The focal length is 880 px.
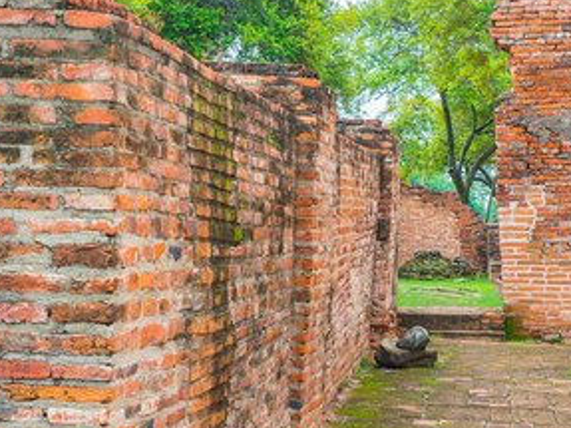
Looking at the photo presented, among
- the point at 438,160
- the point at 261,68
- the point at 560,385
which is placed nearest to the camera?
the point at 261,68

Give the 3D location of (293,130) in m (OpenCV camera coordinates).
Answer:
(0.06, -0.57, 6.10)

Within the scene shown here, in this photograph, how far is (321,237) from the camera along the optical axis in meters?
6.44

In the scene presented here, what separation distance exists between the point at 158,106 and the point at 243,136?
4.51 feet

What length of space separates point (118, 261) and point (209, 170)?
119 cm

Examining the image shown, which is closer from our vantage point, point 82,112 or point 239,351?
point 82,112

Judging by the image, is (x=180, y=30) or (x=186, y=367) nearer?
(x=186, y=367)

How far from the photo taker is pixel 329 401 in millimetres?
7207

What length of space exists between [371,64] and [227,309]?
97.4 feet

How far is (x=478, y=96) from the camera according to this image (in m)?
28.1

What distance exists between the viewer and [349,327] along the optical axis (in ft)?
27.9

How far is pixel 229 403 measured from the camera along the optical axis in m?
4.39

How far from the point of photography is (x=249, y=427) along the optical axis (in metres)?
4.84

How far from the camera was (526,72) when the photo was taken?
11.6 m

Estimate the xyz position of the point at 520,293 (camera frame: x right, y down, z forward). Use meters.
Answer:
(3.08, 1.04, 11.32)

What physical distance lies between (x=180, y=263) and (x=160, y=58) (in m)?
0.80

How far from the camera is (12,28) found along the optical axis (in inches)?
117

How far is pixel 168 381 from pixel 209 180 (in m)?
0.99

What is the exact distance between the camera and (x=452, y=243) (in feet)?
82.2

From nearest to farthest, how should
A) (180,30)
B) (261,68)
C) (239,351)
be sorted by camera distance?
(239,351) < (261,68) < (180,30)

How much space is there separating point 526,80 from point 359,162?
4084mm

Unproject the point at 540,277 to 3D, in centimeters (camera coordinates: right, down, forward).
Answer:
(333, 83, 1127)

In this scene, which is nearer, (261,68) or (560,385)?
(261,68)
